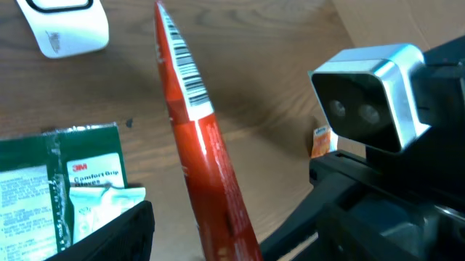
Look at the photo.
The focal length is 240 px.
Operator: Along the camera axes (x forward, y left, z up), how far is the packet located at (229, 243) from the camera in each direction? Give signed values in millimetres.
Robot: (79, 1, -38)
Operator: Roughly where is the green package relative to the camera, in millimetres? Use x forward, y left, z up for the axes and give x, y, z.
Robot: (288, 220, -36)
